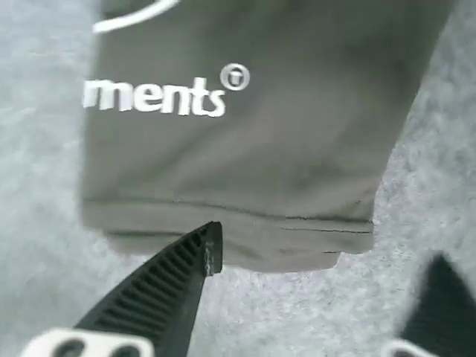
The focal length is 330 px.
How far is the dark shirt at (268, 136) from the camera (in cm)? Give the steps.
True size ~ 17.8 cm
Edge pixels: (84, 136), (399, 136)
Apparent size = 399 - 84 = 315 px
Distance from the camera = focal length * true size / apparent size = 330 * 17.8 / 315 = 18.6 cm
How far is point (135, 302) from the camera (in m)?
0.088
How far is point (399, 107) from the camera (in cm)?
17.8
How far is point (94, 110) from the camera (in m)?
0.190
